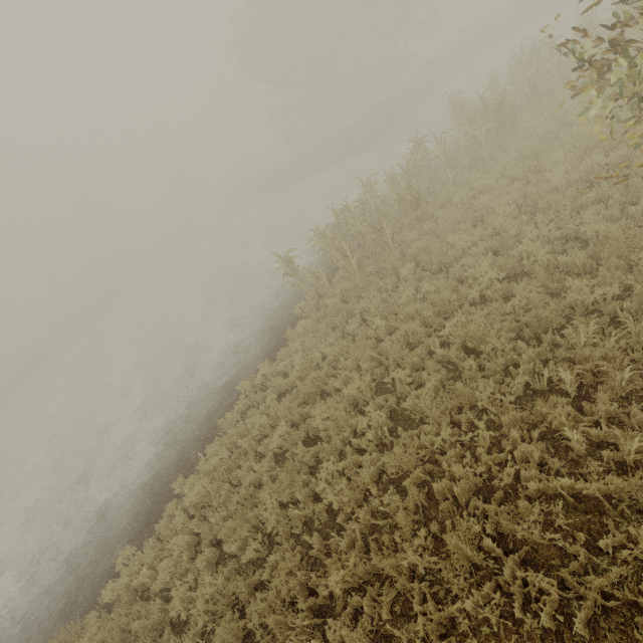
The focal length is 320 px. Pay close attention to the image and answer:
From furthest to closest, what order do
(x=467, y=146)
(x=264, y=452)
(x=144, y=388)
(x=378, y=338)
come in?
1. (x=144, y=388)
2. (x=467, y=146)
3. (x=378, y=338)
4. (x=264, y=452)

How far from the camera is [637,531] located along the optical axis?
3562 mm

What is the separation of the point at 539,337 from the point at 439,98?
24016 millimetres

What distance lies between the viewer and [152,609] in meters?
5.77

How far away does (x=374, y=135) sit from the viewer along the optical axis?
25797mm

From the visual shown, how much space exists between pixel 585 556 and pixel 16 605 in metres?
13.4

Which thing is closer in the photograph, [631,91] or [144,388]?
[631,91]

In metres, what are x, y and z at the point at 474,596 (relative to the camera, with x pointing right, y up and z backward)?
(1.75, -3.14, -3.68)

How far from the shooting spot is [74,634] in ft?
20.6

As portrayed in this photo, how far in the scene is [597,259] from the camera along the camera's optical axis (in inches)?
251

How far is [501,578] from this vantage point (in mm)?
3791

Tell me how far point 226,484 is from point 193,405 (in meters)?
4.81

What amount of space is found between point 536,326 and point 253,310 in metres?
10.8

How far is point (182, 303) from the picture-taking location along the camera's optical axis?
21.9 metres

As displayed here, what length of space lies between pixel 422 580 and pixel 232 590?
3.03 m

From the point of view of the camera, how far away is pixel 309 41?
1054 inches

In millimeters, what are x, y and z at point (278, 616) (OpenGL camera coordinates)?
(-594, -4102, -4473)

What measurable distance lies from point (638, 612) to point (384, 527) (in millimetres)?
2897

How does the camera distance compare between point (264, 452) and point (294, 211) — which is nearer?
point (264, 452)

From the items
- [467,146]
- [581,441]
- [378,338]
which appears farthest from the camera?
[467,146]

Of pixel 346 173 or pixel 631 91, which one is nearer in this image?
pixel 631 91

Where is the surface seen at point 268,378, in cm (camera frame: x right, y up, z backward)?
(-150, -161, -913)
